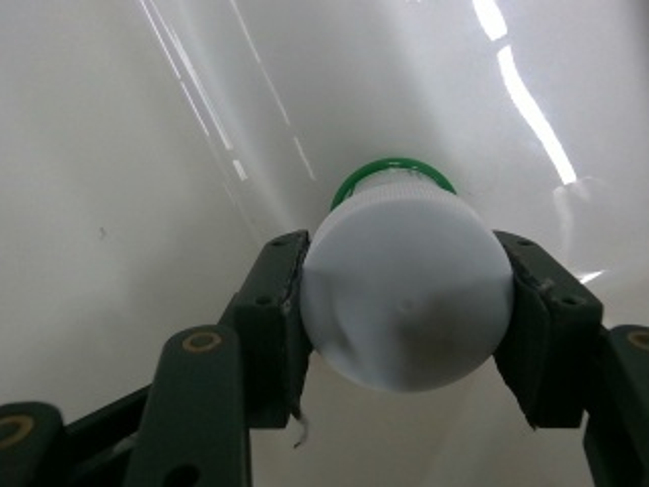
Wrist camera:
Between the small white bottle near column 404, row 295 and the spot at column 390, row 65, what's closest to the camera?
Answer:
the small white bottle near column 404, row 295
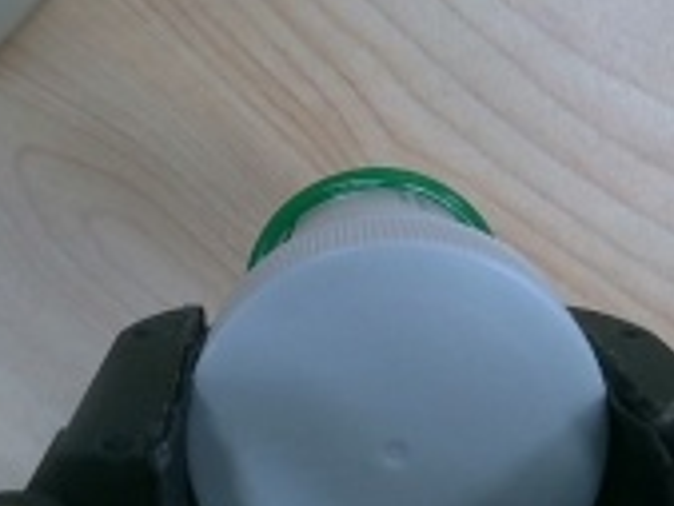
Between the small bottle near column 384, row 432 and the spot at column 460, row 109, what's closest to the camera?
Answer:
the small bottle near column 384, row 432
